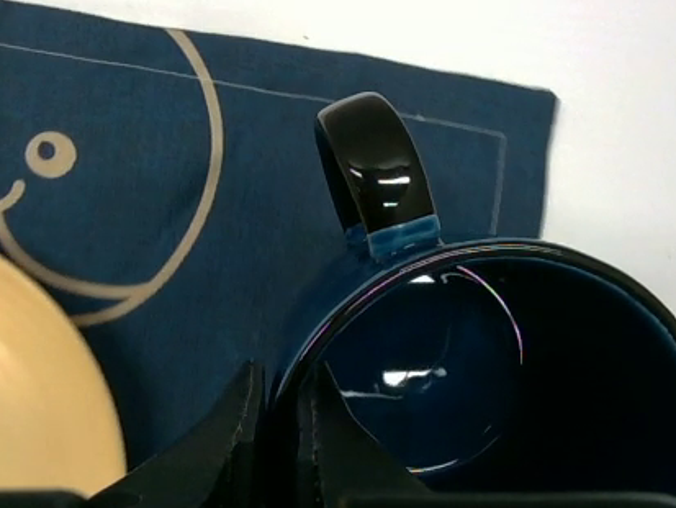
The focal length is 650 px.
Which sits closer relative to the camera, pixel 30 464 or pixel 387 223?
pixel 387 223

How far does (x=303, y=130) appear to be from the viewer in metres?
0.263

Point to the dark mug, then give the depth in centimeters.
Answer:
(504, 381), 18.8 centimeters

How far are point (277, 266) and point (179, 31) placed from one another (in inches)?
4.01

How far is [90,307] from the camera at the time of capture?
9.93 inches

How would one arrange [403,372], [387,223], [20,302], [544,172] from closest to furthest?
1. [387,223]
2. [403,372]
3. [20,302]
4. [544,172]

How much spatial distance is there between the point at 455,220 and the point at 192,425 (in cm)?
13.5

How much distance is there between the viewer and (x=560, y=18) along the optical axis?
0.912 ft

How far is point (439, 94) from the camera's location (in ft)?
0.884

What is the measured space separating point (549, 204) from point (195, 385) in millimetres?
163

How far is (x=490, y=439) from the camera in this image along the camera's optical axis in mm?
187

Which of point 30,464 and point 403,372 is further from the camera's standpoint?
point 30,464

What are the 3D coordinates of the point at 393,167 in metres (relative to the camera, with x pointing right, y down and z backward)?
(0.011, -0.017, -0.130)

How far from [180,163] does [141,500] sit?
204 millimetres

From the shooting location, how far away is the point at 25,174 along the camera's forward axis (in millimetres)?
252

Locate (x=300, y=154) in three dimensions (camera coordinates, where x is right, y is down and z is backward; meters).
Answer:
(-0.015, -0.040, -0.263)

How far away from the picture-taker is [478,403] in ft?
0.619

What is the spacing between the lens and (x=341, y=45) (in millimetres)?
268
